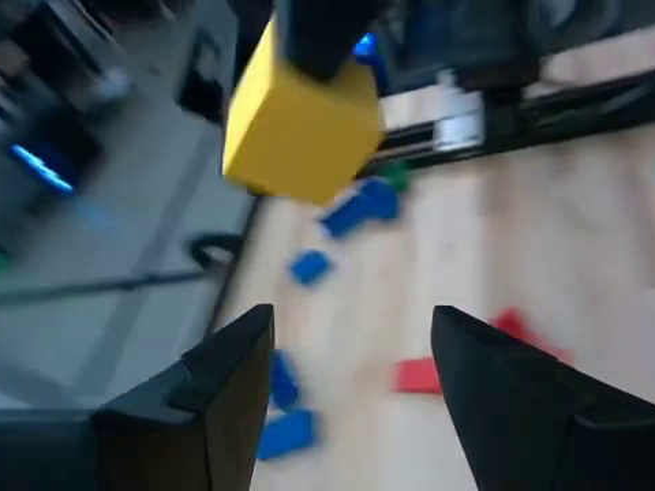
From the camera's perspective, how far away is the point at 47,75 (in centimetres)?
378.1

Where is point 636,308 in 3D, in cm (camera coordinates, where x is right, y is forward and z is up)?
(26.8, 38.6, -5.5)

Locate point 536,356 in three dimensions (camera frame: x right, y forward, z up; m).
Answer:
(0.036, 0.077, -0.019)

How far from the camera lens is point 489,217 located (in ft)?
1.682

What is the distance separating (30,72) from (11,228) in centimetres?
127.2

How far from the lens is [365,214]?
1.906 feet

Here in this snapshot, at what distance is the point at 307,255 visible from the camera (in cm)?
56.9

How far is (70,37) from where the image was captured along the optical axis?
402.3 cm

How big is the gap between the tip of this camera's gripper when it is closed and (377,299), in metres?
0.397

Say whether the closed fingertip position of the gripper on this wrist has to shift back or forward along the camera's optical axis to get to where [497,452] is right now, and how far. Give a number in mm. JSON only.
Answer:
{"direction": "back", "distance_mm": 33}

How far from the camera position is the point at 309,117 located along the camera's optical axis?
0.107 metres

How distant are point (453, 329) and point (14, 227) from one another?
13.367ft

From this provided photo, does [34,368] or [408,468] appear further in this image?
[34,368]

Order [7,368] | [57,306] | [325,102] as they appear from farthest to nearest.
[57,306]
[7,368]
[325,102]

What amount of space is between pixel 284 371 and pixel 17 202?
12.507ft

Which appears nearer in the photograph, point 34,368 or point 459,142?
point 459,142

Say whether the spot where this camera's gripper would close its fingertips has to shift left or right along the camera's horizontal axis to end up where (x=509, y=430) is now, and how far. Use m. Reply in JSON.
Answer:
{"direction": "right", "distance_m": 0.022}

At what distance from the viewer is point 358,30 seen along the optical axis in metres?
0.110

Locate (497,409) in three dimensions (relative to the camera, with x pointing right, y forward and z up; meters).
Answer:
(0.029, 0.076, -0.028)

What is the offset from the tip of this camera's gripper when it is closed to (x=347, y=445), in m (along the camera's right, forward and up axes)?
(0.011, 0.300, -0.166)

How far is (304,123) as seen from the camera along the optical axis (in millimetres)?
108

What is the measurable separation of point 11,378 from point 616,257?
147.2 cm

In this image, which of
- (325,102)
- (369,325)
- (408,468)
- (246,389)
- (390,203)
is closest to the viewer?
(246,389)

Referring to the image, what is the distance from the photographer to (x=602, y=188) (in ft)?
1.564

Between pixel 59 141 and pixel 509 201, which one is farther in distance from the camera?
pixel 59 141

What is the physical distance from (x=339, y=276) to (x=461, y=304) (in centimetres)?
15.5

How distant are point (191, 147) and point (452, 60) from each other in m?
2.754
